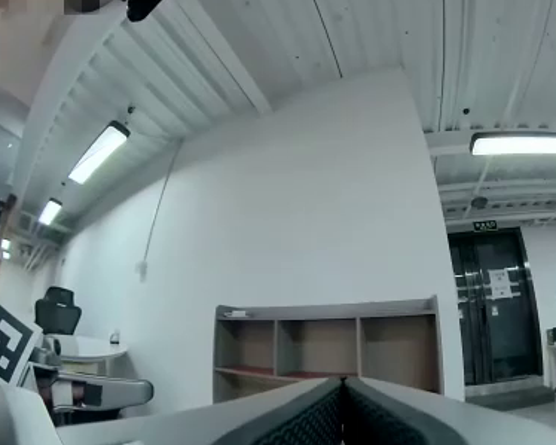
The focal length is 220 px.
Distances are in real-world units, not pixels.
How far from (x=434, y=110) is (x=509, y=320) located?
312.4 centimetres

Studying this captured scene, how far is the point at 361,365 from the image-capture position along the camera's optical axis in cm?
55.7

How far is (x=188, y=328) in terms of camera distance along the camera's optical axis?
3.903 feet

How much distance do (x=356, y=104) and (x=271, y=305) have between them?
122.7cm

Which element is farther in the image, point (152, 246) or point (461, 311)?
point (461, 311)

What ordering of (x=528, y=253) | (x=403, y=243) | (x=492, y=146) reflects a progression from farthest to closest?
(x=528, y=253), (x=492, y=146), (x=403, y=243)

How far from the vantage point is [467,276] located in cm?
258.2

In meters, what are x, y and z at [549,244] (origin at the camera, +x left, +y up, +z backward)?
(-4.110, -0.103, -1.893)

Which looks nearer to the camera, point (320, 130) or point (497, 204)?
point (320, 130)

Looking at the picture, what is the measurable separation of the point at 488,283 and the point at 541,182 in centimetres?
172.7

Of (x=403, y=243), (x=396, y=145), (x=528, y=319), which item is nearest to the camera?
(x=403, y=243)

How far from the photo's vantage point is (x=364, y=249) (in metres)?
0.851

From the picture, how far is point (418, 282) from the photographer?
684 mm

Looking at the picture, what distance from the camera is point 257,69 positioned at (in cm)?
157.3

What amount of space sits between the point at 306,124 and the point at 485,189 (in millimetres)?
2246

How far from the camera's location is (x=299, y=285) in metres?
0.933

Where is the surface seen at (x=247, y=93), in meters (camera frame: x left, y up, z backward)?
(0.238, 0.882, -1.537)

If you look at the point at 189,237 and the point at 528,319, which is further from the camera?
the point at 528,319

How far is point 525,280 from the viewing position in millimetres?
1992

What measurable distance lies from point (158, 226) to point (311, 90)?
150.1 cm

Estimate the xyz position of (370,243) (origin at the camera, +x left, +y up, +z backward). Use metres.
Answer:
(-0.368, -0.076, -0.849)

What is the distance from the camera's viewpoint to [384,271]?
77.0 cm

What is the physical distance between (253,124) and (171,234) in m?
0.962
